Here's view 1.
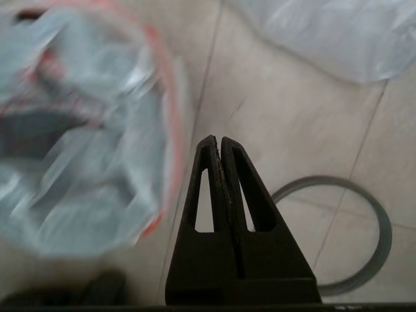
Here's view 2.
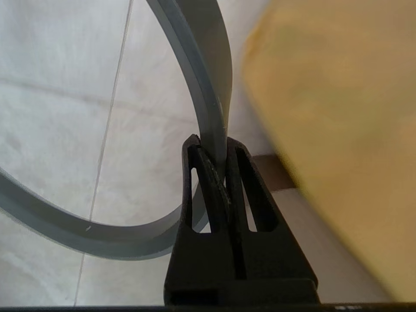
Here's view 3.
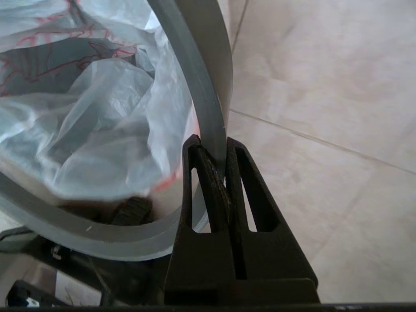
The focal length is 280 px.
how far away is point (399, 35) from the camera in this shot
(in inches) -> 15
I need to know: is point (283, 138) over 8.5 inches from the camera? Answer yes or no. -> Yes
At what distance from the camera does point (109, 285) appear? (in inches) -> 17
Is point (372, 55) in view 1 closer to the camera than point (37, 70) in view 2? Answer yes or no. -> No
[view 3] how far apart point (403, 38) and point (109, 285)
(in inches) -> 22
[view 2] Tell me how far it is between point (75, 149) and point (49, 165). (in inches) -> 2
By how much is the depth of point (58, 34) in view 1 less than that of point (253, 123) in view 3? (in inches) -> 10
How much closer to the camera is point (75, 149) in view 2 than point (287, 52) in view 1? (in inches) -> 3
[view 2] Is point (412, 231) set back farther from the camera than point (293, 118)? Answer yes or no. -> No
